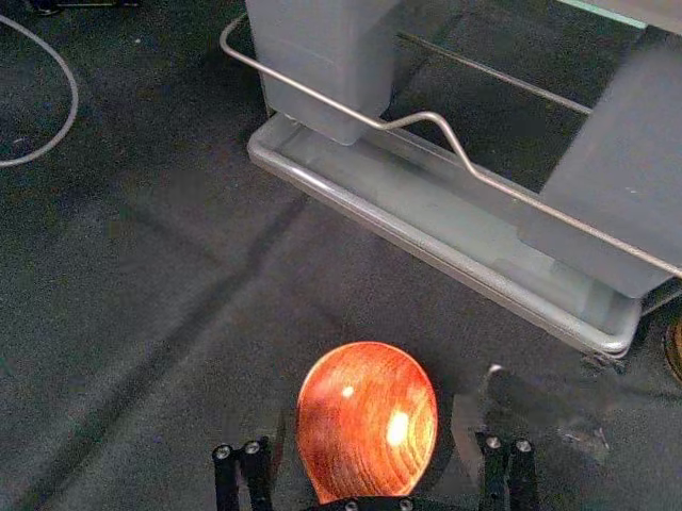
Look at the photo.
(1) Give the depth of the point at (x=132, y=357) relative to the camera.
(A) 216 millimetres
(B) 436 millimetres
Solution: A
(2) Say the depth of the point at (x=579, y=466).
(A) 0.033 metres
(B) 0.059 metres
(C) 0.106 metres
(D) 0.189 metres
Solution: D
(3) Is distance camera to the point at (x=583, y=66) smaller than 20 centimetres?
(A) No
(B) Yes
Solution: A
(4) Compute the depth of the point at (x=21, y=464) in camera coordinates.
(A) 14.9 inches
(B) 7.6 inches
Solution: B
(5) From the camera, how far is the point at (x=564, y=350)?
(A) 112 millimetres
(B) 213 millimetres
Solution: B
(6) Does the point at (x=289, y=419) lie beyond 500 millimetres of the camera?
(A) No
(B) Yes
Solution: A
